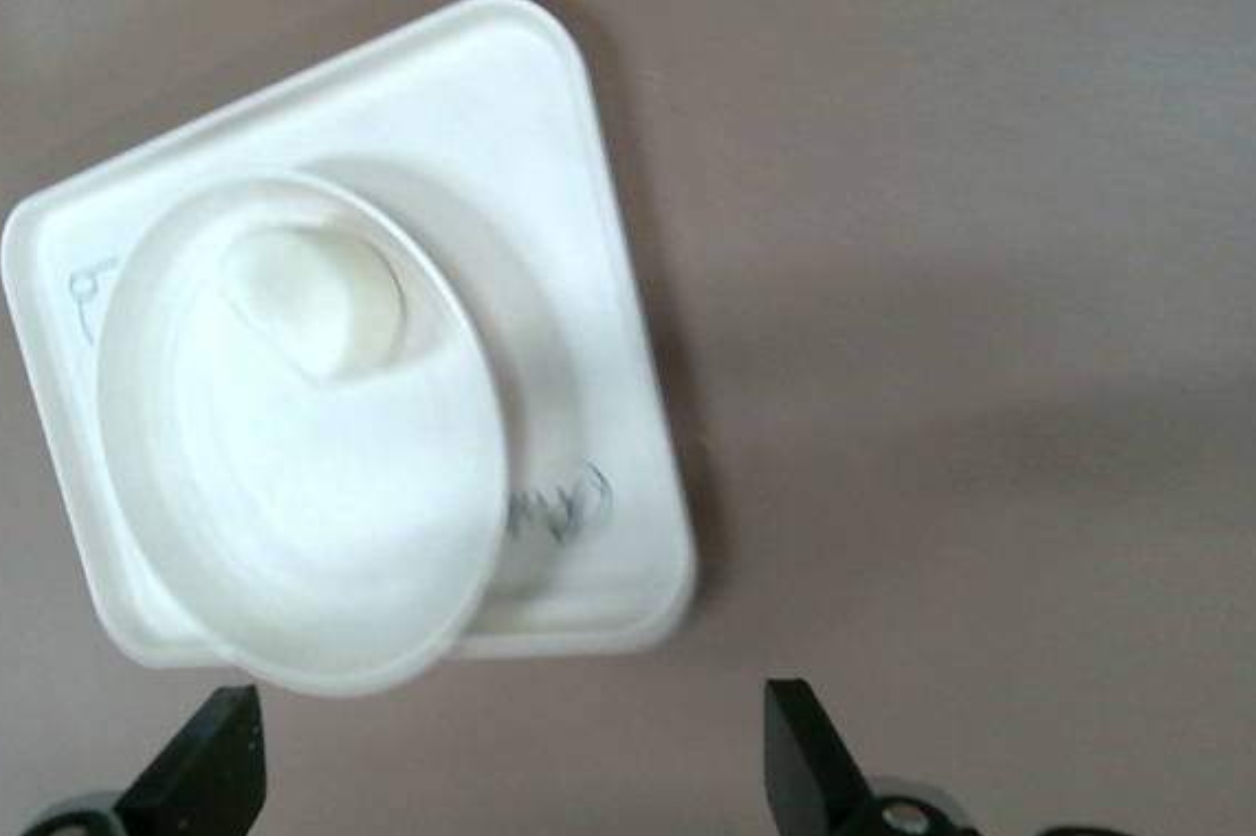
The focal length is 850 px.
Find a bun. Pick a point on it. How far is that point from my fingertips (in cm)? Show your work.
Where the fingertips would meet: pixel (514, 698), depth ≈ 16.4 cm
Bun: pixel (317, 298), depth ≈ 30.5 cm
Ahead = object depth − fingertip depth = 30.5 − 16.4 = 14.1 cm
Right of the fingertips ≈ -8.0 cm
Down from the fingertips ≈ -9.2 cm
Straight-line distance = √(ahead² + right² + down²) = √(14.1² + (-8.0)² + (-9.2)²) = 18.6 cm
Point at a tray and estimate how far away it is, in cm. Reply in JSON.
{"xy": [546, 146], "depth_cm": 28.7}
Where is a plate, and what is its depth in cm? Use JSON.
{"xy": [304, 520], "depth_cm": 36.1}
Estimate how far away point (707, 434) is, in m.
0.284
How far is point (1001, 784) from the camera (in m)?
0.262
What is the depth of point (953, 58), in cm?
23.6
